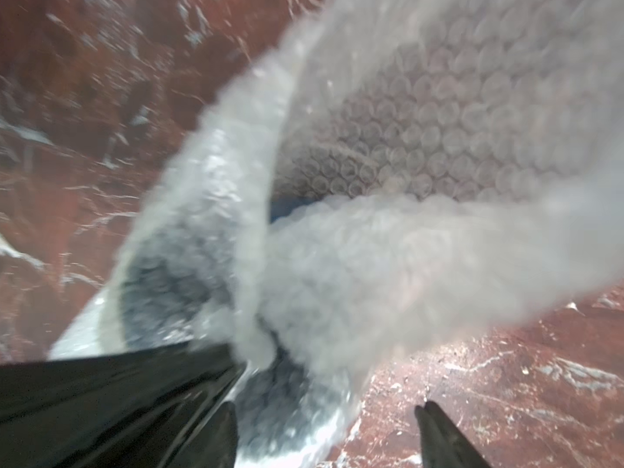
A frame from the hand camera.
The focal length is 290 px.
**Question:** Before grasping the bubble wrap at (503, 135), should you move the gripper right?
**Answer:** yes

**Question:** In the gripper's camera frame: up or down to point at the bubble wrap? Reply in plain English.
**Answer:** In the camera picture, the jaws need to travel toward the bubble wrap by going up.

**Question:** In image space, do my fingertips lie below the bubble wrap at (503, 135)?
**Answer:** Yes.

